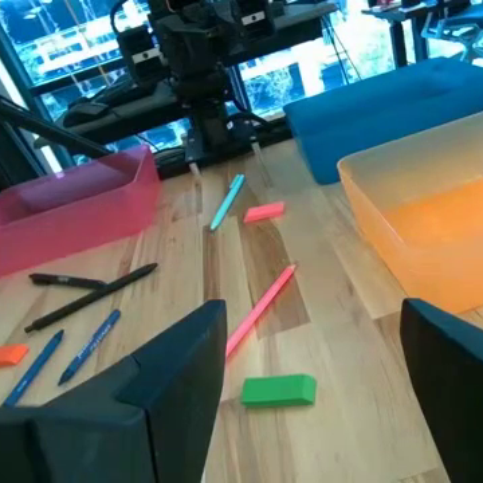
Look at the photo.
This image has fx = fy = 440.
**If the arm jogs its gripper a bit to the left in the camera image, does that move it away from or toward the orange eraser at (3, 356)?**
toward

**Would the black pen at (142, 273) survive a crop that discards everything to the left of the gripper?**
no

**If something struck the orange eraser at (3, 356) on its right as seen in the photo, would the orange eraser at (3, 356) move toward the middle or the edge of the frame?**
the edge

**If the hand sits mid-frame, which side of it, left or right, has more room to spare because of the black pen at (142, 273)?**
right

